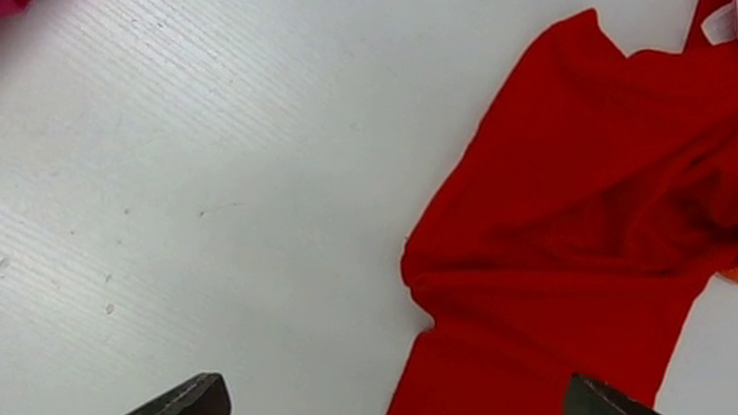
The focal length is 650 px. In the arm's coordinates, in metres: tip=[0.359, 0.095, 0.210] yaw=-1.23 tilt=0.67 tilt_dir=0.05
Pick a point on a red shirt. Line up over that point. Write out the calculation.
Red shirt: at (596, 252)
Where the gripper would land: (310, 257)
Gap right in the picture ≈ 0.159 m
Gap up in the picture ≈ -0.001 m
Picture right, in the arm's axes = (cos(yaw), sin(yaw)) = (cos(-1.23), sin(-1.23)) = (0.334, -0.942)
Picture up, in the arm's axes = (-sin(yaw), cos(yaw)) = (0.942, 0.334)
Move = gap right × picture right + gap up × picture up = 0.159 × (0.334, -0.942) + (-0.001) × (0.942, 0.334) = (0.052, -0.150) m
Target = tip + move = (0.359, 0.095) + (0.052, -0.150) = (0.411, -0.055) m
Length of the move = √(0.052² + (-0.150)²) = 0.159 m
Lined up to begin with (within 0.02 m)? 0.159 ≥ 0.02, so no
